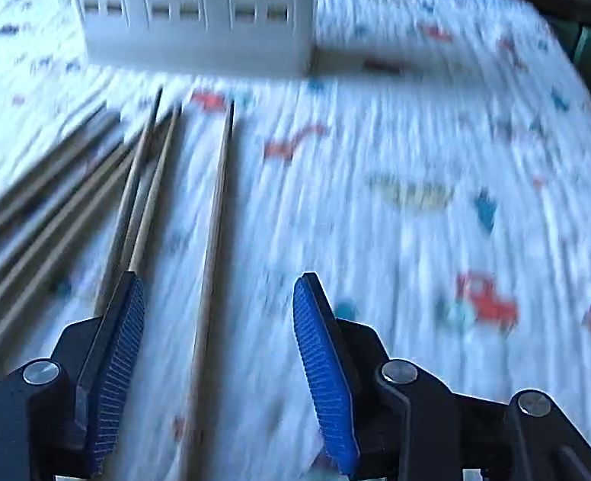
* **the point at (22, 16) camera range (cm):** 40.9
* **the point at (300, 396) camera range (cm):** 19.1
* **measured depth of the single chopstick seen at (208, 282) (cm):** 21.6
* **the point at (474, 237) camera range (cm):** 24.7
